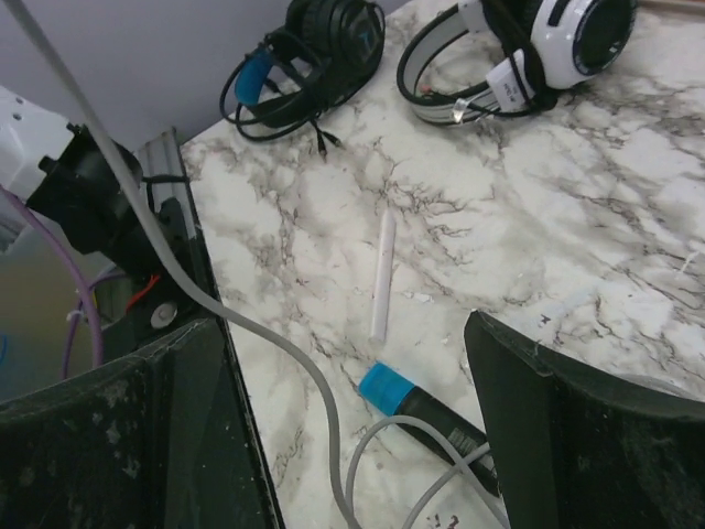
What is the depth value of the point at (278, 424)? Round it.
12 inches
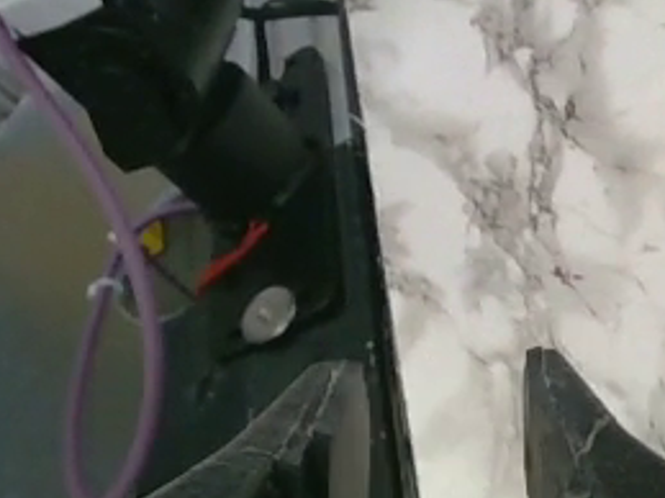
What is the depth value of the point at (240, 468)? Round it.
4 inches
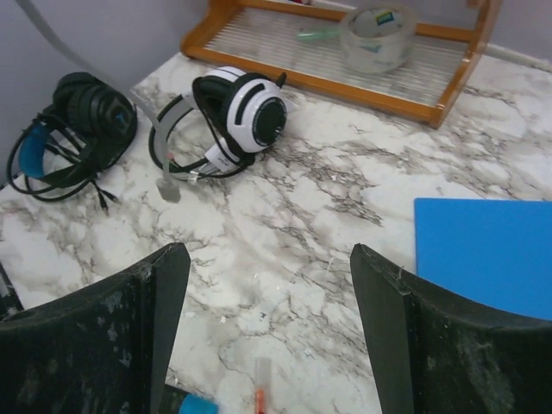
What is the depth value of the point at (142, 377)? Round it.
4 inches
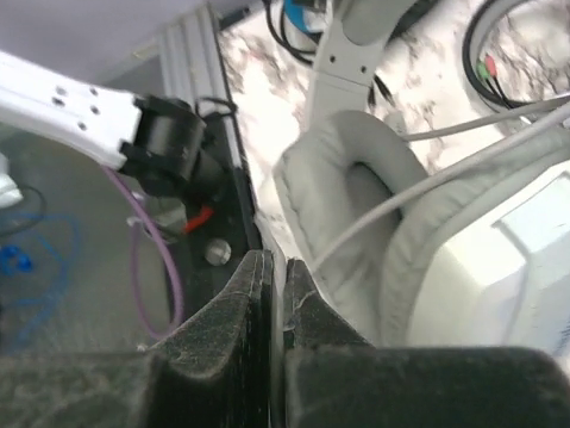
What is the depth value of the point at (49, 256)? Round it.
26 inches
